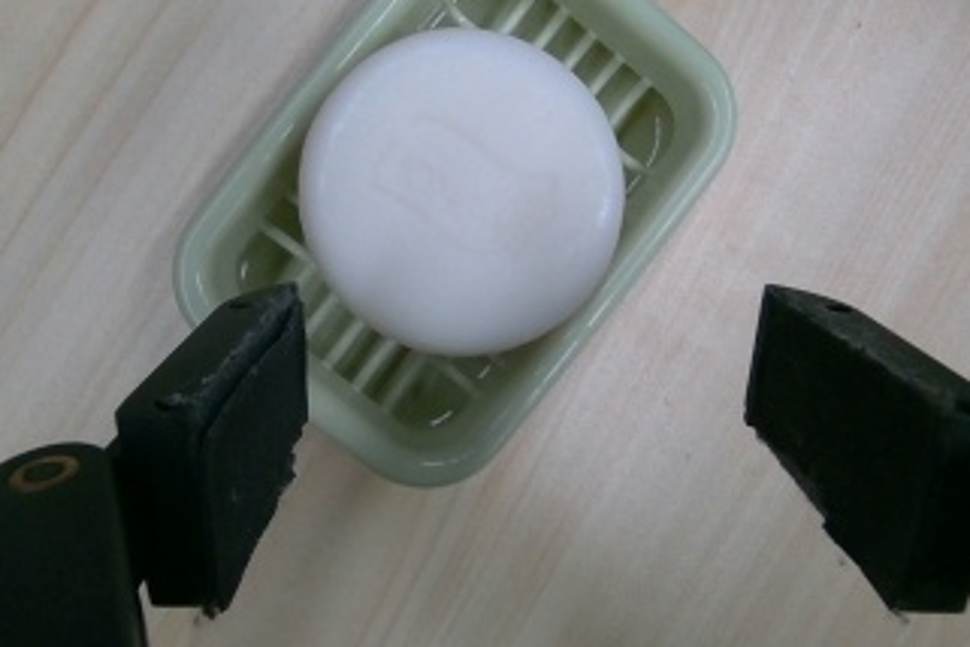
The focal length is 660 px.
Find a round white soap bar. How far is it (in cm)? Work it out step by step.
Pixel: (460, 185)
Edge pixels: (460, 31), (460, 355)
Size in the image = 355 - 31 = 324 px
Actual size ≈ 6.2 cm
Depth = focal length * actual size / size in the image = 660 * 6.2 / 324 = 12.6 cm
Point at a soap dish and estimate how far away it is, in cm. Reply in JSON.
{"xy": [424, 412], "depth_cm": 16.1}
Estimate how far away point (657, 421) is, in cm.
18.4
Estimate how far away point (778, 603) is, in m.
0.189
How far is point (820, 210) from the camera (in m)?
0.187
